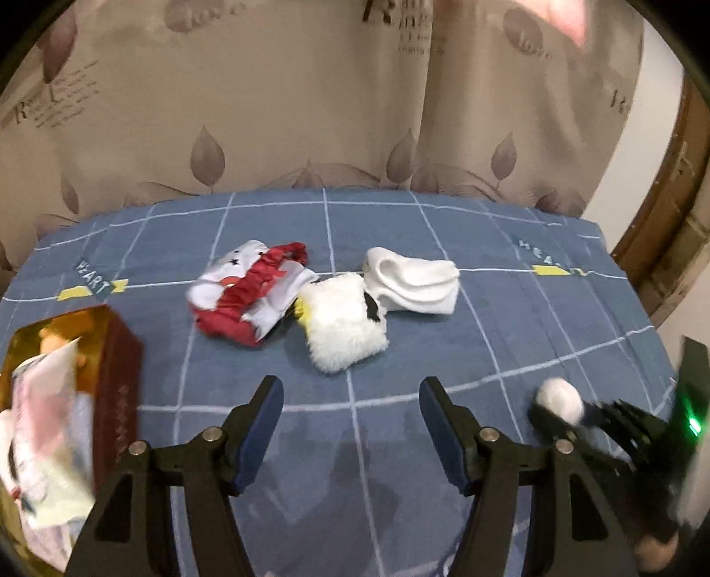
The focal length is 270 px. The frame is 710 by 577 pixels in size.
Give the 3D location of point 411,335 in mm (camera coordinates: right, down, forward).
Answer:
(50, 24, 217)

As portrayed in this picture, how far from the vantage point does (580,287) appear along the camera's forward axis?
28.8 cm

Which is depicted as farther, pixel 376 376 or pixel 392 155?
pixel 392 155

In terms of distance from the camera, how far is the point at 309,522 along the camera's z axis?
12.2cm

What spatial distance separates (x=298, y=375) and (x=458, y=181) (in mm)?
370

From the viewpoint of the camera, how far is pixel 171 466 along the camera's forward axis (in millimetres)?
60

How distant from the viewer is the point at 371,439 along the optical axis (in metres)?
0.162

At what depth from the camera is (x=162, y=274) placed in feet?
0.753

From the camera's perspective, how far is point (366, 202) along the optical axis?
33.4cm

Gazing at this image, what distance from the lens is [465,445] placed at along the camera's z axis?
0.070m

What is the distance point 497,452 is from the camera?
64mm

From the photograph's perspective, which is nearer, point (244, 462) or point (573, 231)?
point (244, 462)

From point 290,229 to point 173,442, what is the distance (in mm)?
237

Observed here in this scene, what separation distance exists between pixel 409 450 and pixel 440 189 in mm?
368

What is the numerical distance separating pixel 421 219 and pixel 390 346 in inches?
7.47

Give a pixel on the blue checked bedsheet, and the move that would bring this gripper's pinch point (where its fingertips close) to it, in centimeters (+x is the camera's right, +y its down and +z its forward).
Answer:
[444,346], offset (7.7, -0.1, 8.1)

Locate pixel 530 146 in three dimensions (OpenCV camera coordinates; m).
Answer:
(0.296, -0.262, 0.316)

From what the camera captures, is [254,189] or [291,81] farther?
[254,189]
